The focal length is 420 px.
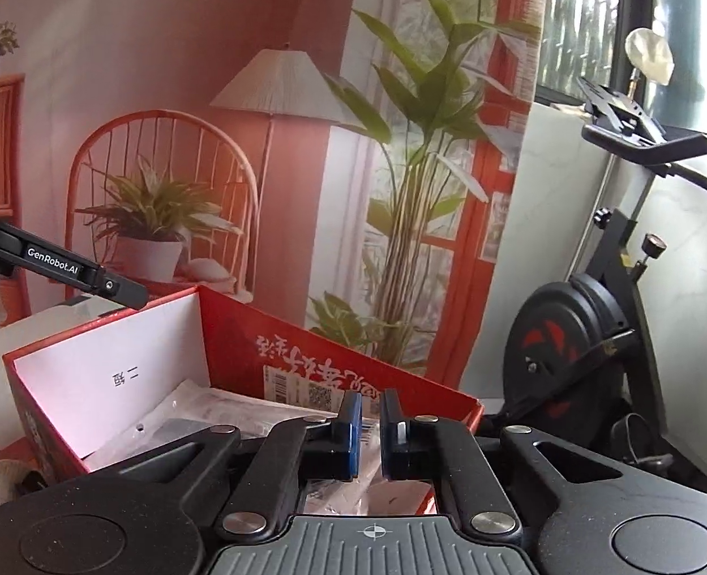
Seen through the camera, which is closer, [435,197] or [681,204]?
[435,197]

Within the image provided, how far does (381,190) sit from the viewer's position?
789mm

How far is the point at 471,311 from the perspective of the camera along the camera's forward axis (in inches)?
35.61

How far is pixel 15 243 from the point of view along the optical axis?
0.175 meters

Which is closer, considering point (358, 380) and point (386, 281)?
point (358, 380)

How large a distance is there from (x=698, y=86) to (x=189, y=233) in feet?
5.062

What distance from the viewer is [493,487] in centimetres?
6.6

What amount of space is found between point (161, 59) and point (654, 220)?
1.280 m

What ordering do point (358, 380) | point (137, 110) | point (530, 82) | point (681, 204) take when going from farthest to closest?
point (681, 204) > point (530, 82) > point (137, 110) > point (358, 380)

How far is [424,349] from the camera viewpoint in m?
0.928

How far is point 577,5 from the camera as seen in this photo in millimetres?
1180

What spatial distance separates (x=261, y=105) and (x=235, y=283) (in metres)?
0.351

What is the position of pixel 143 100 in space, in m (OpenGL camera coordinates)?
(-0.393, 0.349, -0.664)

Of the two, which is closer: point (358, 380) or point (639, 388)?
point (358, 380)

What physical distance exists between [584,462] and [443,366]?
2.973 ft

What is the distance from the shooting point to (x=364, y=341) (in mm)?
902

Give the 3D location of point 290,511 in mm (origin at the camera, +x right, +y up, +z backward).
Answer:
(-11, -38, -65)

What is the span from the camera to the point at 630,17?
108.2 cm

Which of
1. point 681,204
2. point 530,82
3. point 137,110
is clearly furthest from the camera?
point 681,204

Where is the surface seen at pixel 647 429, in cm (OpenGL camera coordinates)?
(49.0, -23.5, -55.4)

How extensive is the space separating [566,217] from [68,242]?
1365 millimetres

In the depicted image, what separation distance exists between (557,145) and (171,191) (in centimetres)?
106.3

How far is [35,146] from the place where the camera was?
2.128 ft
